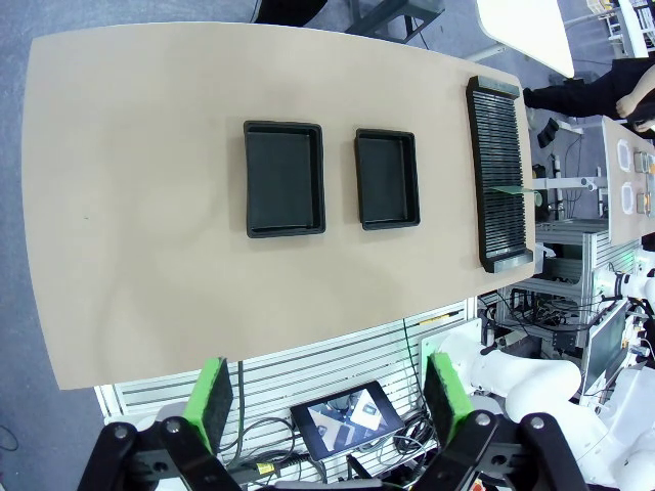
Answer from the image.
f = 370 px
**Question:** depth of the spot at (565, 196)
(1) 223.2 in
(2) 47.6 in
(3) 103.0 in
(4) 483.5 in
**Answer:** (3) 103.0 in

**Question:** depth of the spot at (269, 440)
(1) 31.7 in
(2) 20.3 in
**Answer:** (1) 31.7 in

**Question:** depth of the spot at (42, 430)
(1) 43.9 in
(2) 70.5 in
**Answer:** (1) 43.9 in

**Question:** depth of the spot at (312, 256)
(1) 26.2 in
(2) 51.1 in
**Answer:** (1) 26.2 in

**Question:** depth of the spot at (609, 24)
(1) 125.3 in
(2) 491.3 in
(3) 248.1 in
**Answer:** (1) 125.3 in

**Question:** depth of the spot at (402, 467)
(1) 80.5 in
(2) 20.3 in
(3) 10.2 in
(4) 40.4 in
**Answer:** (4) 40.4 in

